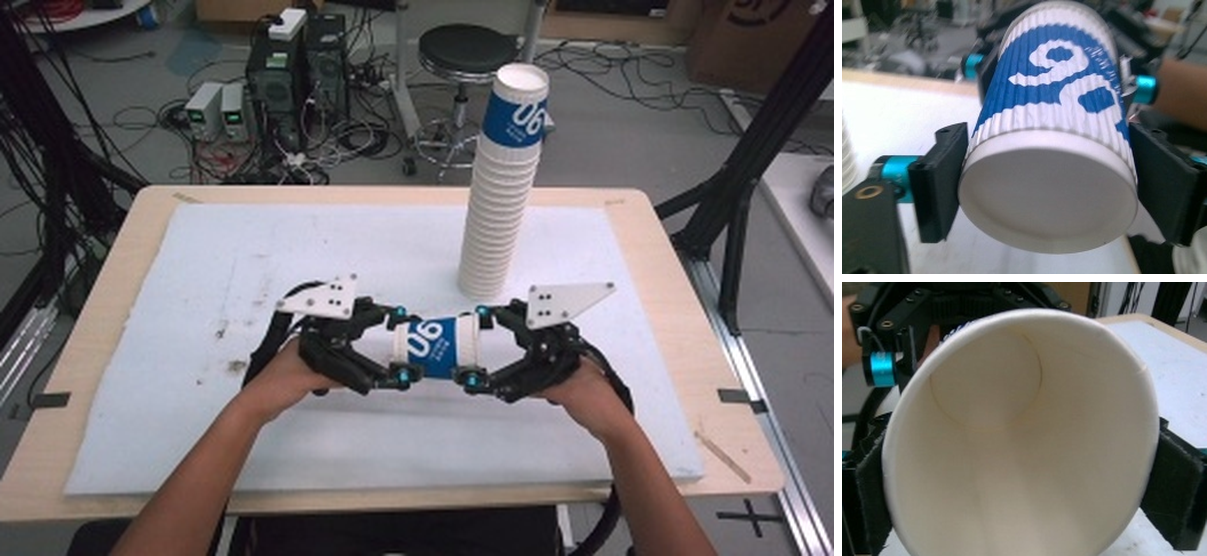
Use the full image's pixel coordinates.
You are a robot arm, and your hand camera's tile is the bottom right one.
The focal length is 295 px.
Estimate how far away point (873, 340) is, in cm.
14.3
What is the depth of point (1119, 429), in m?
0.100
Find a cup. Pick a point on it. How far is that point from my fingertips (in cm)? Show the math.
Where the fingertips would meet: pixel (1013, 460), depth: about 11.2 cm
Cup: pixel (1018, 444), depth: about 16.3 cm
Ahead = object depth - fingertip depth = 16.3 - 11.2 = 5.1 cm
Right of the fingertips: about 0.7 cm
Down from the fingertips: about -0.6 cm
Total distance = sqrt(ahead^2 + right^2 + down^2) = sqrt(5.1^2 + 0.7^2 + (-0.6)^2) = 5.2 cm
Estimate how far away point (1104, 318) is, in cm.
62.9
